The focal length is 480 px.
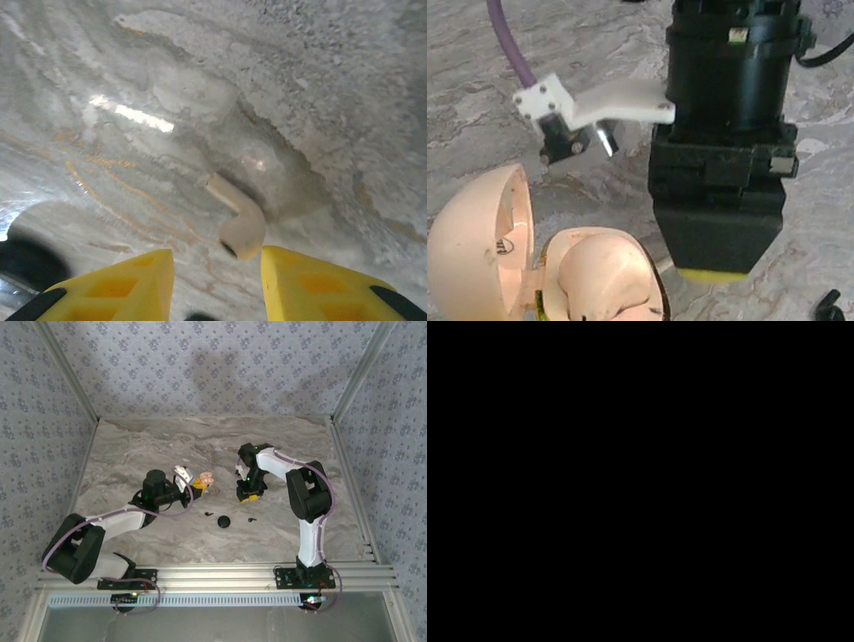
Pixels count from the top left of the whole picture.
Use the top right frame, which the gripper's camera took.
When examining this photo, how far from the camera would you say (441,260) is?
66mm

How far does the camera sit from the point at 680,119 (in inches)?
9.10

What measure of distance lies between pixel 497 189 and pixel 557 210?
254 millimetres

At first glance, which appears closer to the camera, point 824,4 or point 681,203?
point 681,203

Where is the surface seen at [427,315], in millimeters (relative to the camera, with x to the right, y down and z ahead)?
(-116, 84, 247)

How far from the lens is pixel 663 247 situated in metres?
0.314

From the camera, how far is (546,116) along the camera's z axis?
0.760 feet

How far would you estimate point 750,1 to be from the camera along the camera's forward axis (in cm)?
20.4

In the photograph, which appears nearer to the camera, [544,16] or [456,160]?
[456,160]

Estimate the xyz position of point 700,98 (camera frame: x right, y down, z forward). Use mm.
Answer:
(27, -28, 223)

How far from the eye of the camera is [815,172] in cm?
40.5

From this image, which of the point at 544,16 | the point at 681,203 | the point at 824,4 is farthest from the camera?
the point at 824,4

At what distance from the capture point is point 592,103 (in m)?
0.242

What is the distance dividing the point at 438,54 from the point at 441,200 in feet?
0.692

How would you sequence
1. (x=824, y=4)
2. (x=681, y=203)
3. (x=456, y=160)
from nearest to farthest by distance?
(x=681, y=203), (x=456, y=160), (x=824, y=4)

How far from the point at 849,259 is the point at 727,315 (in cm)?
10.7

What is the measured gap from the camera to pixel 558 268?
7.9 centimetres

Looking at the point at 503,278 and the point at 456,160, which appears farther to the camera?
the point at 456,160

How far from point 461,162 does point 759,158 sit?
22.8cm

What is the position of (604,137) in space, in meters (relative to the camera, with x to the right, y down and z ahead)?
(-0.018, -0.011, 0.243)

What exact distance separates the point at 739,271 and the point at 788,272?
8.8cm

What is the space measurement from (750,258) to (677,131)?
7.2cm

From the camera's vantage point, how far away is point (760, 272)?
1.020 feet
